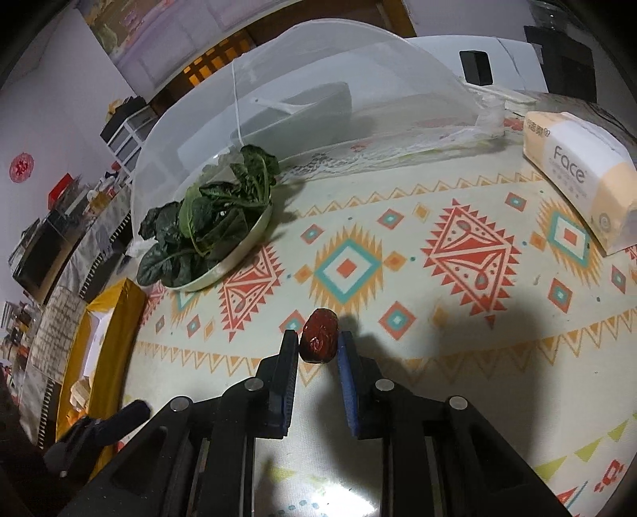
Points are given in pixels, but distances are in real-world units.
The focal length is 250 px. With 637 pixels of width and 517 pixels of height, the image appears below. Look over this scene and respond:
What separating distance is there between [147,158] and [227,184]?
1.060 feet

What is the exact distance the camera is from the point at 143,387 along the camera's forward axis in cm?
19.3

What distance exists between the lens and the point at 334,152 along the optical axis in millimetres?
249

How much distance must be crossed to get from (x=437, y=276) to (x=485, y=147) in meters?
0.184

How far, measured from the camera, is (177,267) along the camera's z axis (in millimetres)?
229

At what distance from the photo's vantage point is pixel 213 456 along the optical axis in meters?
0.046

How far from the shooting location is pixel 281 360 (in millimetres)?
94

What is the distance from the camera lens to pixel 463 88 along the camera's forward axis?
0.156 meters

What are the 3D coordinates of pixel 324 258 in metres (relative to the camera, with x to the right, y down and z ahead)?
(0.008, -0.013, 0.193)

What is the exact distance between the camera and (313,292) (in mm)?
177

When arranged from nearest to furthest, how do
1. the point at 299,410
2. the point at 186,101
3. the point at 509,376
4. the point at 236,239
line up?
the point at 509,376 < the point at 299,410 < the point at 236,239 < the point at 186,101

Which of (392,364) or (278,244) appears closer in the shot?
(392,364)

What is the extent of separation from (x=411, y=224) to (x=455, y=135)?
117 mm

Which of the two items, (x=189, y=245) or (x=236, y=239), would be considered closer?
(x=236, y=239)

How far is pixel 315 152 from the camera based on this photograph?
25.5cm

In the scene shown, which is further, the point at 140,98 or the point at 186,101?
the point at 140,98

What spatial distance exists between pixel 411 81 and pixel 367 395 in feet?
0.963

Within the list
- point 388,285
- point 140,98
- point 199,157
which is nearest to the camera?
point 388,285

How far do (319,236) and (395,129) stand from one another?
152mm

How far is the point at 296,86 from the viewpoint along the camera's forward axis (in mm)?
281

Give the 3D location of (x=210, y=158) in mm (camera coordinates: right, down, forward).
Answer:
(-211, -234, 422)

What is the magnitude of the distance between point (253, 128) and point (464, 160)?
12.39 inches

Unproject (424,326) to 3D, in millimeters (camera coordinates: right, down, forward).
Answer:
(63, 30, 128)
